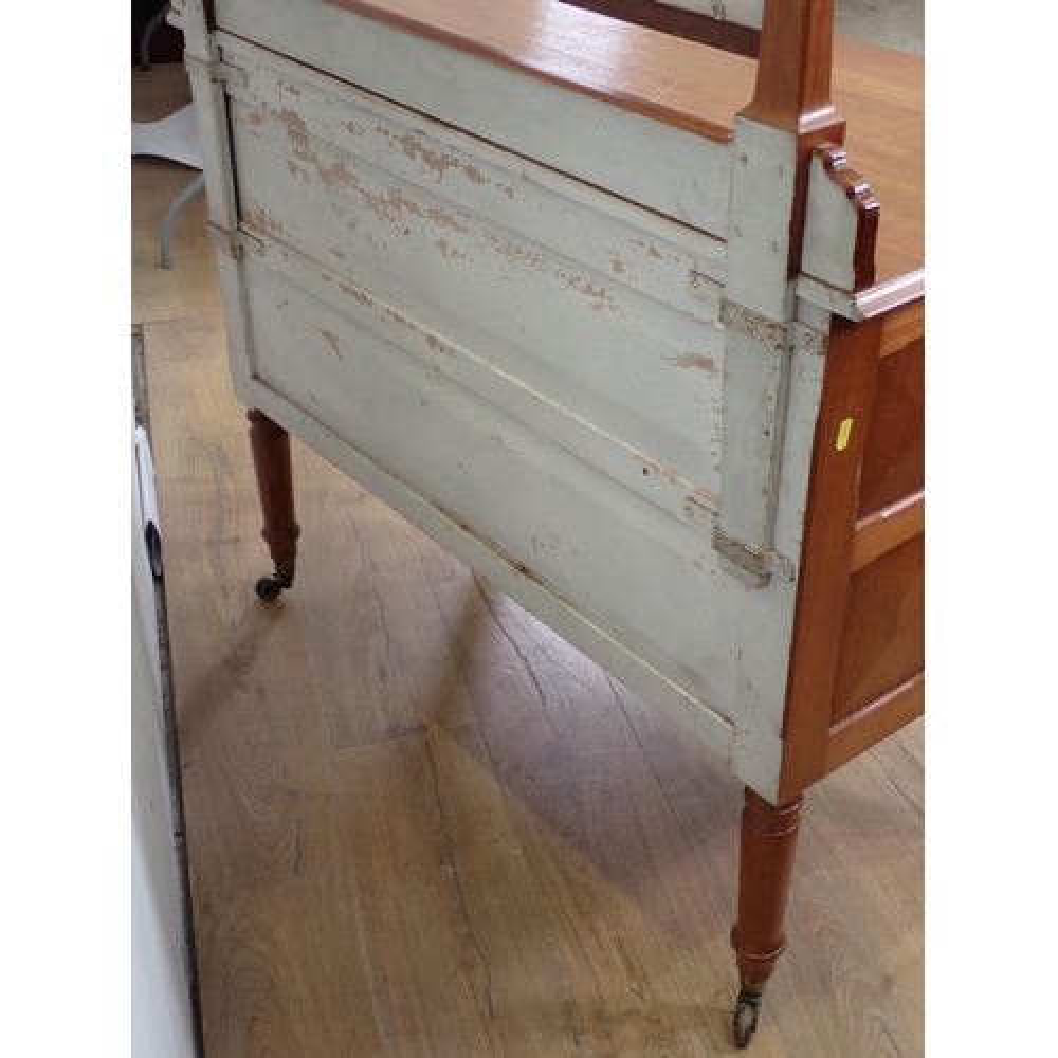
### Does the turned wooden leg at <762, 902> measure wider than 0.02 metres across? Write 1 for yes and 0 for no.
1

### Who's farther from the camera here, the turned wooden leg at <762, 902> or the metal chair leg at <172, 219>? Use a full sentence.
Measured from the camera, the farther of the turned wooden leg at <762, 902> and the metal chair leg at <172, 219> is the metal chair leg.

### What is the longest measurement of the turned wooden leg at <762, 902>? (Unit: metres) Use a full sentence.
Physically, the turned wooden leg at <762, 902> is about 0.26 metres in length.

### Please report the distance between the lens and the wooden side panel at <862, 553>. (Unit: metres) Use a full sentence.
From the lens, the wooden side panel at <862, 553> is about 1.95 metres away.

